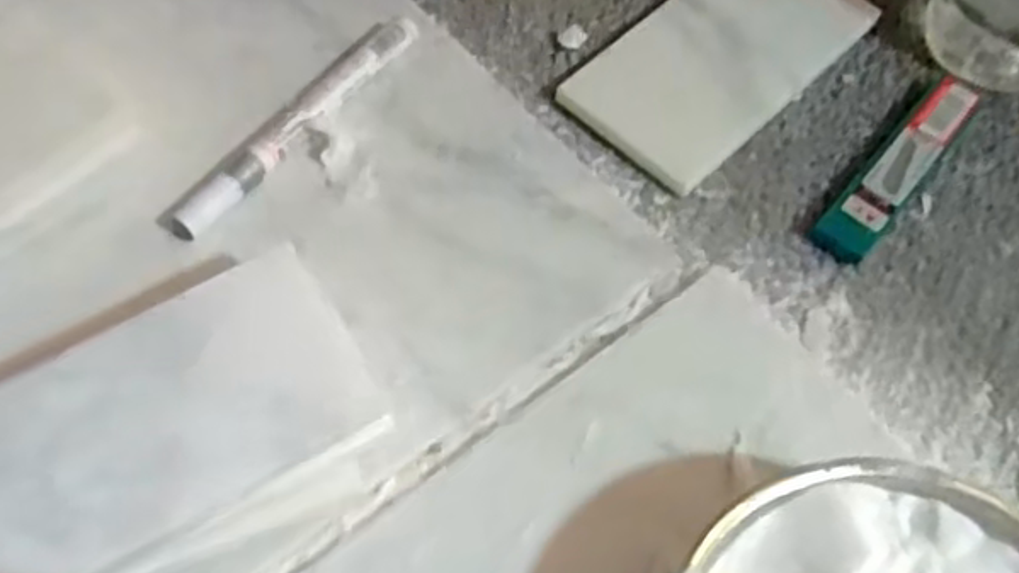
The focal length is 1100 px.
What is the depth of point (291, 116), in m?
0.466
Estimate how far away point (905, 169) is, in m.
0.481
